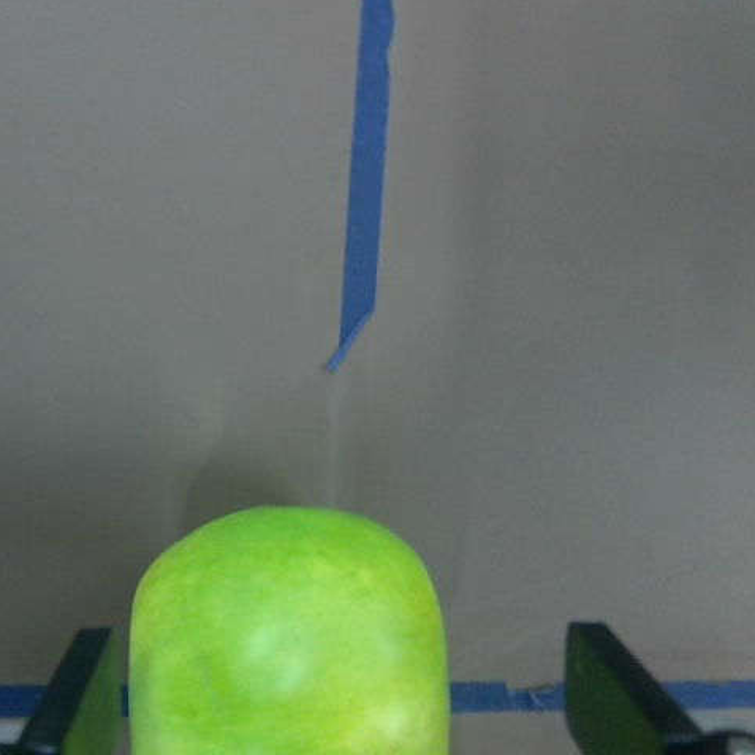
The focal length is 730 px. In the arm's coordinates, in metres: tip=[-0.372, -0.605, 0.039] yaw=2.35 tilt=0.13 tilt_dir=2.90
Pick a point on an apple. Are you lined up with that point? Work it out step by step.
Apple: at (292, 629)
Going straight down, the gripper lands at: (336, 641)
Error right in the image ~ -0.011 m
Error up in the image ~ 0.005 m
Image right, in the arm's axes = (cos(yaw), sin(yaw)) = (cos(2.35), sin(2.35)) = (-0.703, 0.711)
Image up, in the arm's axes = (-sin(yaw), cos(yaw)) = (-0.711, -0.703)
Move = error right * image right + error up * image up = -0.011 * (-0.703, 0.711) + 0.005 * (-0.711, -0.703) = (0.004, -0.011) m
New position = tip + move = (-0.372, -0.605) + (0.004, -0.011) = (-0.368, -0.616) m
Length of the move = sqrt(0.004**2 + (-0.011)**2) = 0.012 m
Lined up (within 0.02 m)? 0.012 < 0.02, so yes
